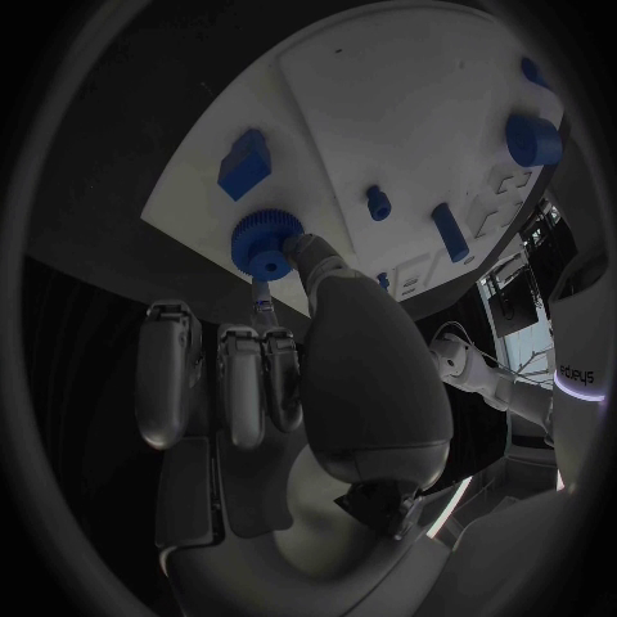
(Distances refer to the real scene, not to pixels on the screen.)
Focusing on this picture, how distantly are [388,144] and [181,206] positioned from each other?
12.8 cm

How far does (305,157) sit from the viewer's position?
8.5 centimetres

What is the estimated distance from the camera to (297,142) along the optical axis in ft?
0.25

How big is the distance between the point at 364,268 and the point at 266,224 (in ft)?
0.44

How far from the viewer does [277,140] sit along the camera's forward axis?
0.07 metres

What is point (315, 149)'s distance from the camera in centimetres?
8.2

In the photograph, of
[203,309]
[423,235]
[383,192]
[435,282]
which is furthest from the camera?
[435,282]

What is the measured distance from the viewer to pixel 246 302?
229 mm

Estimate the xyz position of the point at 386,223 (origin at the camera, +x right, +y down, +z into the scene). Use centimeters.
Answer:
(6.4, -5.4, 12.2)

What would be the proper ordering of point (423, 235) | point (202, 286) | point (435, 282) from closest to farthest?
point (423, 235) < point (202, 286) < point (435, 282)

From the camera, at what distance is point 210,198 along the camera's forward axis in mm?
92

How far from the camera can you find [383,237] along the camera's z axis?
137mm

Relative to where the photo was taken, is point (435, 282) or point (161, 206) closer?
point (161, 206)

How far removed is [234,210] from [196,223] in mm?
31

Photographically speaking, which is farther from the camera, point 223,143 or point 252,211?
point 252,211

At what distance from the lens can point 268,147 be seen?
0.08 m

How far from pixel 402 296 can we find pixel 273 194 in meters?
0.29

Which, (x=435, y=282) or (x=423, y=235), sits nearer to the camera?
(x=423, y=235)

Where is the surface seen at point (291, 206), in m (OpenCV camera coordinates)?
(-0.010, -0.057, 0.113)

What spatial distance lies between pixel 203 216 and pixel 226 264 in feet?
0.17

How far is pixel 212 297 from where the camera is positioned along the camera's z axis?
0.20 m

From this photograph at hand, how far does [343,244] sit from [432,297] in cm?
40.2

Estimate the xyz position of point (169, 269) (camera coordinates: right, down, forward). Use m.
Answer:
(-0.137, -0.031, 0.139)
